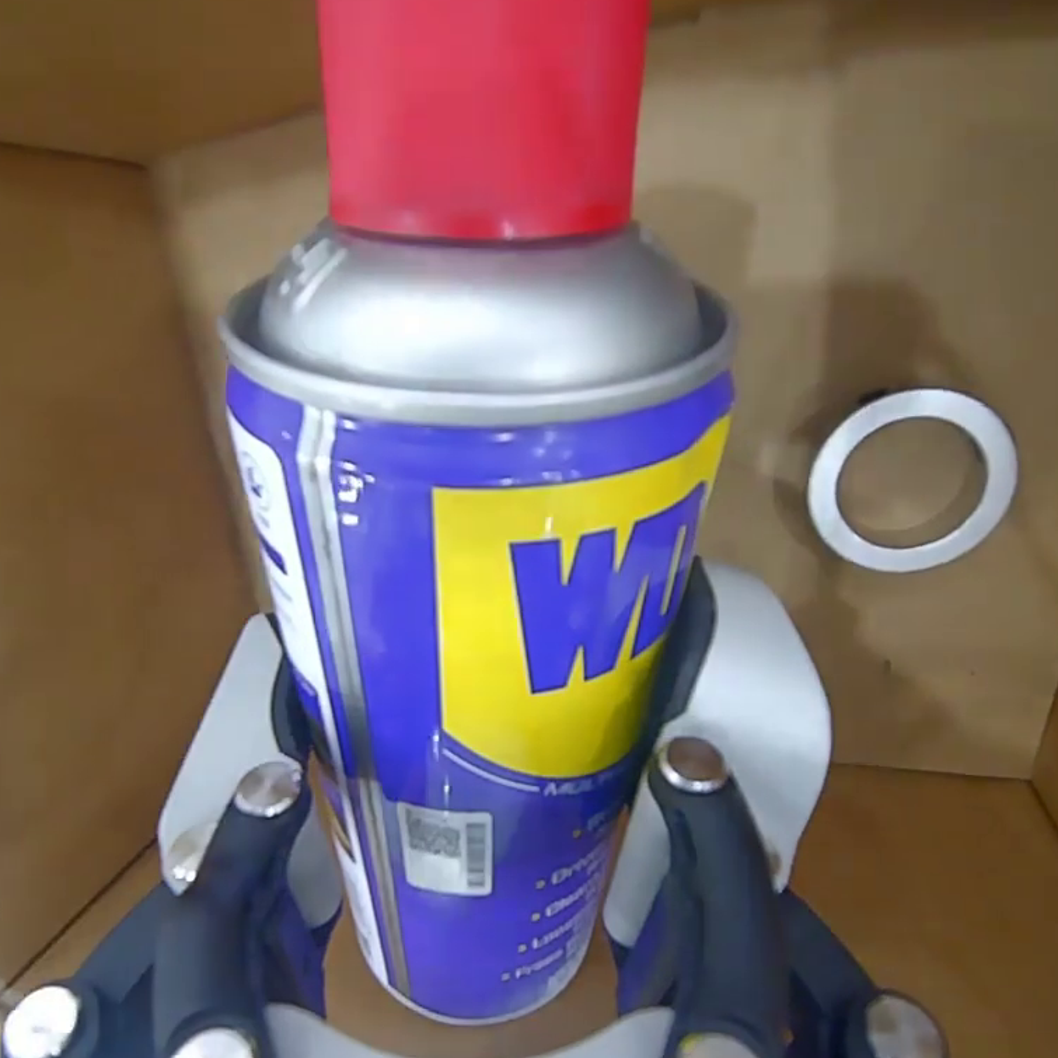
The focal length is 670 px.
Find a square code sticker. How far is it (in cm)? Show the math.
Location: (447, 847)
Edges: (402, 849), (492, 849)
Apparent size = 492 - 402 = 90 px
Physical size ≈ 1.4 cm
Distance from the camera = focal length × physical size / apparent size = 670 × 1.4 / 90 = 10.4 cm
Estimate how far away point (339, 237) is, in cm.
7.0
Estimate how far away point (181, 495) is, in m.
0.245
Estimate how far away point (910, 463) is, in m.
0.183
